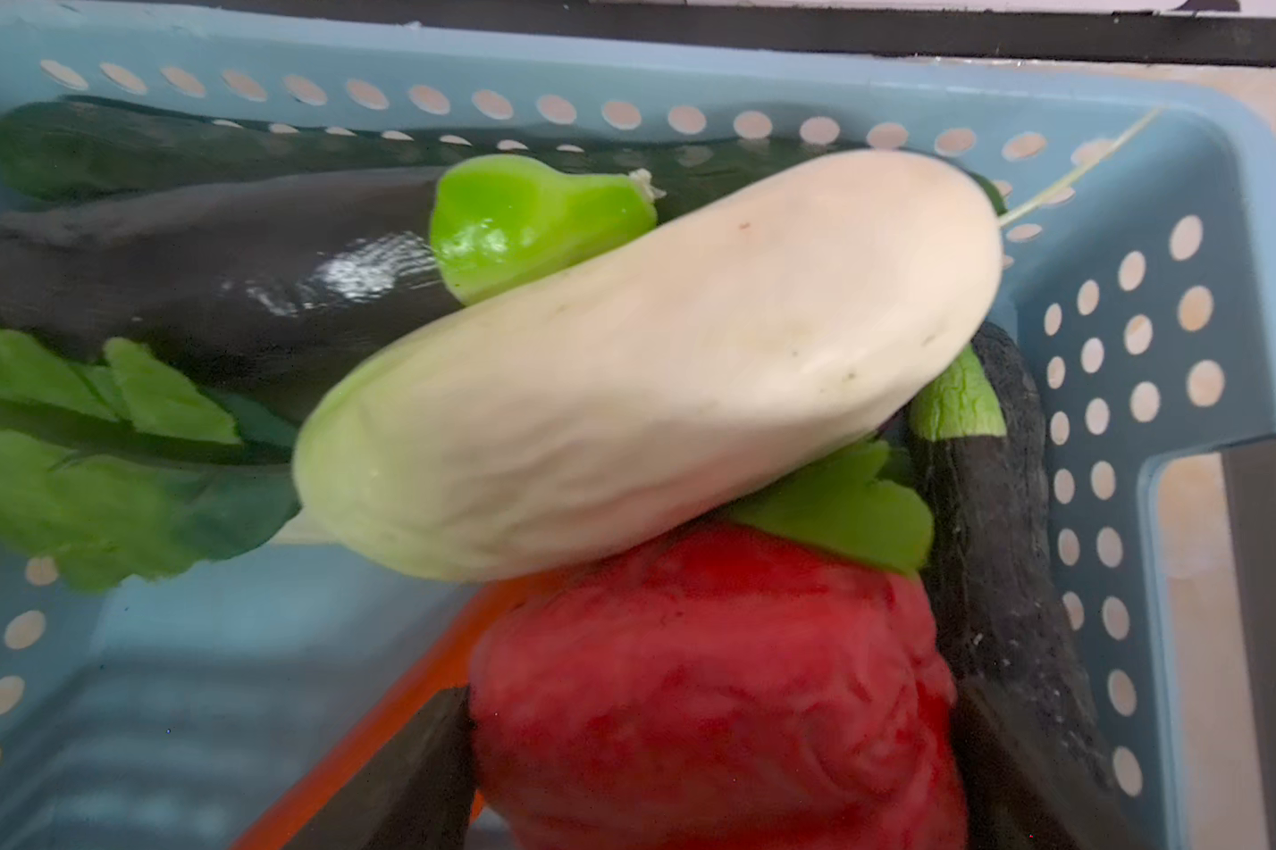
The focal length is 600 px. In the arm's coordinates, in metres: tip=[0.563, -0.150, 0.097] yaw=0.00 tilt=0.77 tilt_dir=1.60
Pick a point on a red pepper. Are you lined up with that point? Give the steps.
Red pepper: at (706, 801)
Where the gripper would land if lowered vertically: (703, 730)
Offset right in the picture ≈ 0.001 m
Offset up in the picture ≈ -0.004 m
Picture right, in the arm's axes = (cos(yaw), sin(yaw)) = (cos(0.00), sin(0.00)) = (1.000, 0.000)
Picture up, in the arm's axes = (-sin(yaw), cos(yaw)) = (0.000, 1.000)
Move = offset right * picture right + offset up * picture up = 0.001 * (1.000, 0.000) + (-0.004) * (0.000, 1.000) = (0.001, -0.004) m
New position = tip + move = (0.563, -0.150) + (0.001, -0.004) = (0.564, -0.154) m
Length of the move = sqrt(0.001^2 + (-0.004)^2) = 0.004 m
Lined up (within 0.02 m)? 0.004 < 0.02, so yes
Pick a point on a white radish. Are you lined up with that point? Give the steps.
White radish: at (648, 365)
Where the gripper would land if lowered vertically: (703, 730)
Offset right in the picture ≈ -0.007 m
Offset up in the picture ≈ 0.049 m
Picture right, in the arm's axes = (cos(yaw), sin(yaw)) = (cos(0.00), sin(0.00)) = (1.000, 0.000)
Picture up, in the arm's axes = (-sin(yaw), cos(yaw)) = (0.000, 1.000)
Move = offset right * picture right + offset up * picture up = -0.007 * (1.000, 0.000) + 0.049 * (0.000, 1.000) = (-0.007, 0.049) m
New position = tip + move = (0.563, -0.150) + (-0.007, 0.049) = (0.556, -0.101) m
Length of the move = sqrt((-0.007)^2 + 0.049^2) = 0.049 m
Lined up (within 0.02 m)? 0.049 >= 0.02, so no
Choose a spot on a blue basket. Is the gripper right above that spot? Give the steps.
Blue basket: at (1188, 151)
Where the gripper would land if lowered vertically: (703, 730)
Offset right in the picture ≈ 0.099 m
Offset up in the picture ≈ 0.097 m
Picture right, in the arm's axes = (cos(yaw), sin(yaw)) = (cos(0.00), sin(0.00)) = (1.000, 0.000)
Picture up, in the arm's axes = (-sin(yaw), cos(yaw)) = (0.000, 1.000)
Move = offset right * picture right + offset up * picture up = 0.099 * (1.000, 0.000) + 0.097 * (0.000, 1.000) = (0.099, 0.097) m
New position = tip + move = (0.563, -0.150) + (0.099, 0.097) = (0.662, -0.053) m
Length of the move = sqrt(0.099^2 + 0.097^2) = 0.139 m
Lined up (within 0.02 m)? 0.139 >= 0.02, so no
